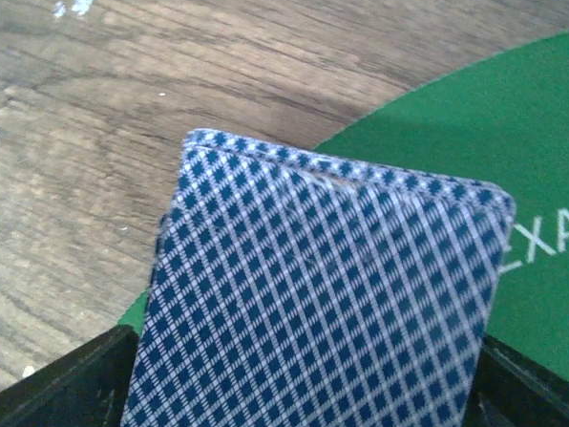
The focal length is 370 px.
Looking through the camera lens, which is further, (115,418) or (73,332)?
(73,332)

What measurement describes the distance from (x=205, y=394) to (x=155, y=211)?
0.181 ft

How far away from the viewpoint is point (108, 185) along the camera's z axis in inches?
4.28

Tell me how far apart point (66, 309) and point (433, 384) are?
0.102 metres

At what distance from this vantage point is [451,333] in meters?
0.065

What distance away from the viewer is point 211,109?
0.105m

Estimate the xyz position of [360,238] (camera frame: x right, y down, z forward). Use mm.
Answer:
(14, 5, 68)

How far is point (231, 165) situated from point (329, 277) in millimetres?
28

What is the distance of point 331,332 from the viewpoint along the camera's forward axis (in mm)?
69

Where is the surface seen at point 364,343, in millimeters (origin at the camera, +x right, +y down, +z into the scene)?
(15, 24, 68)

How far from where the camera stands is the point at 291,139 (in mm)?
103

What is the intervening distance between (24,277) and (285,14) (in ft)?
0.356

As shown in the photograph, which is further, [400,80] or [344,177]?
[400,80]

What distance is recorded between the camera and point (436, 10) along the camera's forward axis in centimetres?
9.8

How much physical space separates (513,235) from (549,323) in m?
0.024

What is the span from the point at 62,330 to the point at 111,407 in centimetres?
5.0

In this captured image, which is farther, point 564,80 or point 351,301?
point 564,80

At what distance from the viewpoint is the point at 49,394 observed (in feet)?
0.194

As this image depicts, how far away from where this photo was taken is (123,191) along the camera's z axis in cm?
10.8

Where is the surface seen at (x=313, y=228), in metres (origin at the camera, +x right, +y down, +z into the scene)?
(0.005, 0.003, 0.070)

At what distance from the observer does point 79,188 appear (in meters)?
0.110
